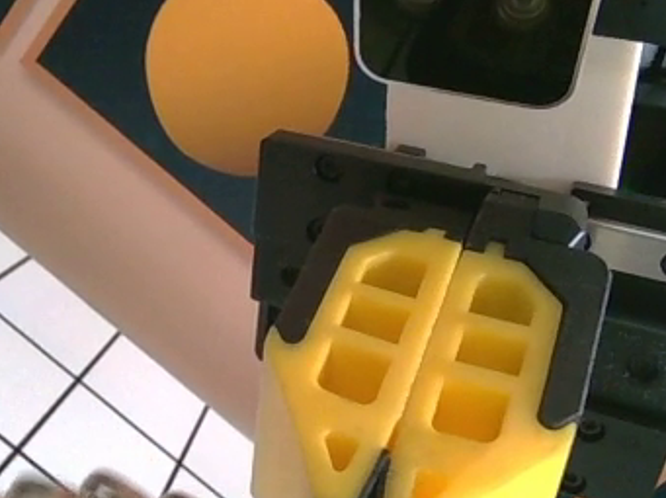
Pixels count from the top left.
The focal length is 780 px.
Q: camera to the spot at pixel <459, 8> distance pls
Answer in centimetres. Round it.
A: 15cm.
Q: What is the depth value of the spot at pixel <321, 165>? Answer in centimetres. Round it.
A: 17cm.
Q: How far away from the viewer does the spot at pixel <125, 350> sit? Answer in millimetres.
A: 640mm.
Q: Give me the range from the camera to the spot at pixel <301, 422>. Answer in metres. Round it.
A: 0.12m.
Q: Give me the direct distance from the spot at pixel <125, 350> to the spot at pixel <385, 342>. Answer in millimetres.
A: 547mm.
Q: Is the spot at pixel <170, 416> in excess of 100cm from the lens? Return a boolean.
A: False
